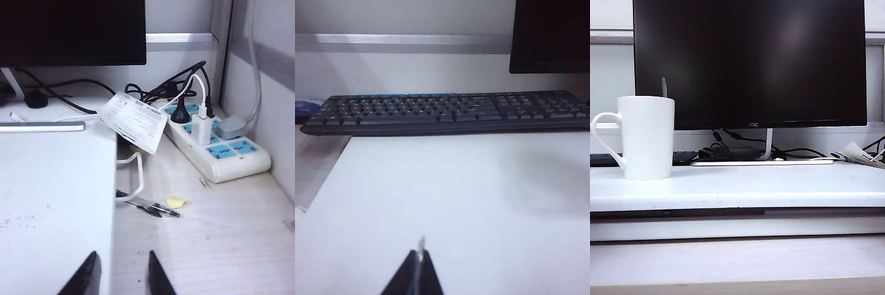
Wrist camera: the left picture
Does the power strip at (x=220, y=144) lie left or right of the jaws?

right

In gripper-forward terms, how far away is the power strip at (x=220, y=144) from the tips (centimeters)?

I'd say 31.5 cm.

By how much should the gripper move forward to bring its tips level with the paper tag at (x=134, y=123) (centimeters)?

33.9 cm or so.

